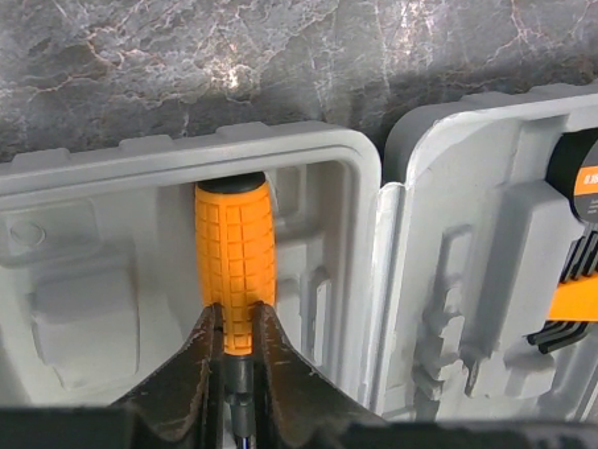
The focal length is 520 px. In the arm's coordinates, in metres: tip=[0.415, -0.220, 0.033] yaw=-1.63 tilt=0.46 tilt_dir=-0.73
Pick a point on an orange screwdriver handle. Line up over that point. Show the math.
Orange screwdriver handle: pixel (234, 243)
Going straight down, the gripper lands at: (216, 276)
Offset right in the image ~ 0.000 m
Offset up in the image ~ 0.025 m
Image right, in the arm's axes = (cos(yaw), sin(yaw)) = (cos(-1.63), sin(-1.63)) = (-0.059, -0.998)
Image up, in the arm's axes = (-sin(yaw), cos(yaw)) = (0.998, -0.059)
Move = offset right * image right + offset up * image up = 0.000 * (-0.059, -0.998) + 0.025 * (0.998, -0.059) = (0.025, -0.001) m
Target = tip + move = (0.415, -0.220) + (0.025, -0.001) = (0.440, -0.221) m
Length of the move = sqrt(0.025**2 + (-0.001)**2) = 0.025 m
Lined up already (within 0.02 m)? 0.025 >= 0.02, so no
